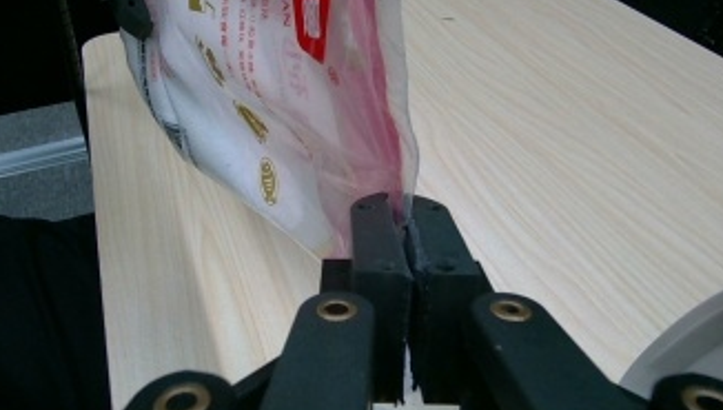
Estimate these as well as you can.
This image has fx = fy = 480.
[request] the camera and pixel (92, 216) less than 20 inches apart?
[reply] yes
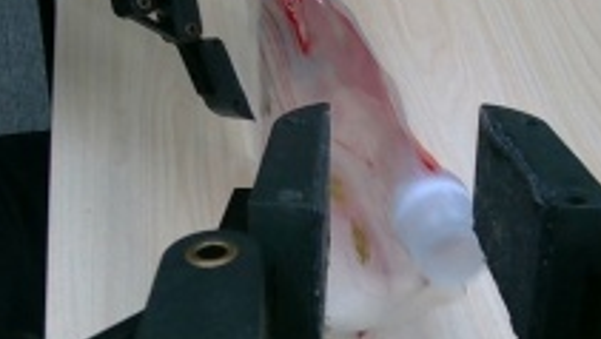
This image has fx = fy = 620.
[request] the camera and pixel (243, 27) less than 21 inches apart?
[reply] yes
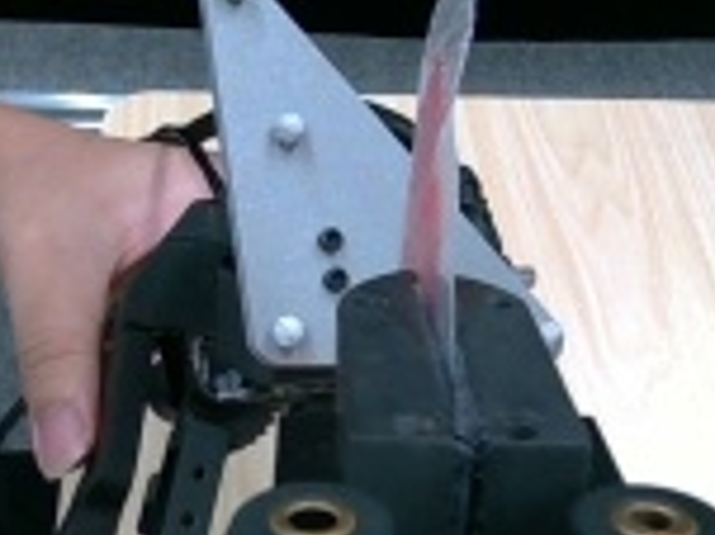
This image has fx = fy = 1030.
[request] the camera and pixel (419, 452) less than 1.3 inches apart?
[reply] no
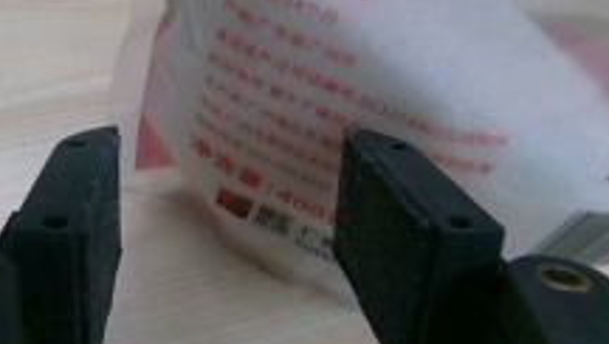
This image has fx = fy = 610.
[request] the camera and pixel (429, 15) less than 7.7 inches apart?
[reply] yes
